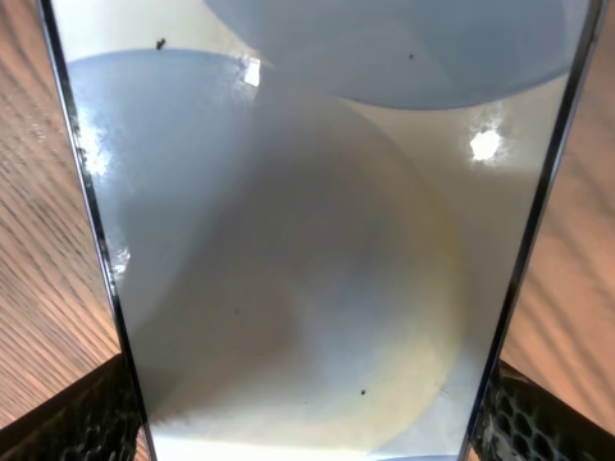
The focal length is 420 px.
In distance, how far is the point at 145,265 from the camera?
74 millimetres

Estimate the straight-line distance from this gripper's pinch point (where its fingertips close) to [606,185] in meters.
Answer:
0.09

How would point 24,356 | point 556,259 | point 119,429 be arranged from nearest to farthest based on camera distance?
point 119,429, point 556,259, point 24,356

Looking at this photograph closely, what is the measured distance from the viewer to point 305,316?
78mm

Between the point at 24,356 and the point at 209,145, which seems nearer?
the point at 209,145

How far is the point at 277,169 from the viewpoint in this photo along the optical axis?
2.57 inches

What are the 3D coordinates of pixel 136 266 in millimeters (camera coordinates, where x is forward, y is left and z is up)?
(74, 30, -6)

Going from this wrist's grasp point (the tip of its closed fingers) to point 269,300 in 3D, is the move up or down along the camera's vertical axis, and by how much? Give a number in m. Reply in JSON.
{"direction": "up", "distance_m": 0.021}

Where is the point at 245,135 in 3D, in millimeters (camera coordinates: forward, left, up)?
(63, 9, 14)

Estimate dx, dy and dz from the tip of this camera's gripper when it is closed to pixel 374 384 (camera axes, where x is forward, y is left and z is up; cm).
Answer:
(-1.2, -1.2, 0.3)

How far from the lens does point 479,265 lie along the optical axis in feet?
0.23

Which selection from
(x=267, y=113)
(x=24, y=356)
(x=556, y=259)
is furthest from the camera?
(x=24, y=356)

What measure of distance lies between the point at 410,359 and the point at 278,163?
0.05m

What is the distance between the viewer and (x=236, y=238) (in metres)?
0.07

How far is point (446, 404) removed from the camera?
8.5 cm

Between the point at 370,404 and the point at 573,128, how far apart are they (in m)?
0.08

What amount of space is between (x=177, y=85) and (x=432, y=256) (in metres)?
0.05

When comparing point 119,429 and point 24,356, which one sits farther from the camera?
point 24,356

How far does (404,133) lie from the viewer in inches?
2.42

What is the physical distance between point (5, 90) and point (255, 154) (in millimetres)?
82

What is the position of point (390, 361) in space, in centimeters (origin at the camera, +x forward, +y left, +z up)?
(8.1, -1.6, -2.6)

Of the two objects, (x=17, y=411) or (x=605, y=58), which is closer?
(x=605, y=58)

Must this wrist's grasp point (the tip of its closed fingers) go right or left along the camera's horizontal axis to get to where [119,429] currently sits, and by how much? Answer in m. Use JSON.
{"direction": "left", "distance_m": 0.038}

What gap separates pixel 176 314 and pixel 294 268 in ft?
0.08

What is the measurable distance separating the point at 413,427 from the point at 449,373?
0.63 inches

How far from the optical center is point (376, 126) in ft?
0.20

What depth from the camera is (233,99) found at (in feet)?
0.20
